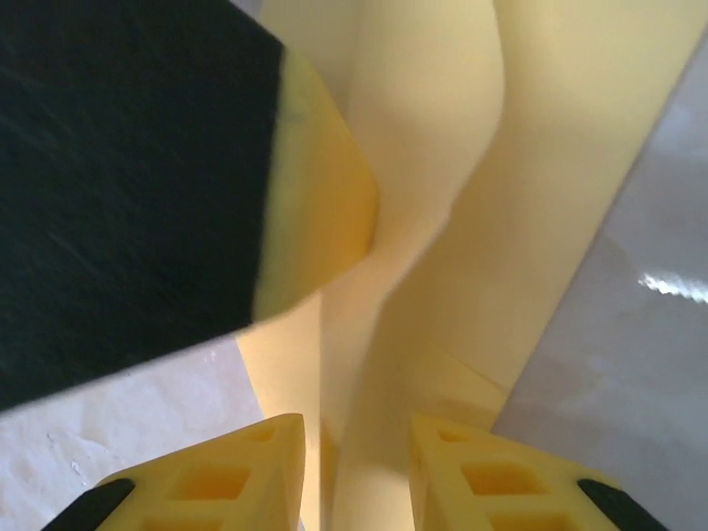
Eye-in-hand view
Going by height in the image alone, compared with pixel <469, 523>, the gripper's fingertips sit higher.
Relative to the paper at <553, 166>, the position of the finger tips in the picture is lower.
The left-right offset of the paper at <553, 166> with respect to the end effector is 4.0 centimeters to the right.
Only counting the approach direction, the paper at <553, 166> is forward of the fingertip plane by 2.0 centimeters.
